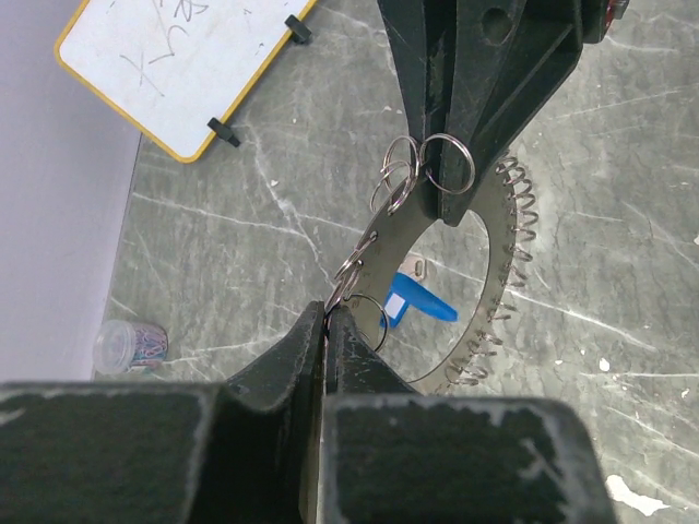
What's the depth to the spot at pixel (256, 157)? Report lengths in meters. 0.504
What's the depth to the spot at pixel (600, 370)? Report lengths in meters. 0.297
What's the depth to the spot at pixel (35, 54)? Report lengths in meters. 0.524
What's the depth to the spot at pixel (575, 183)? Report lengths in meters. 0.334
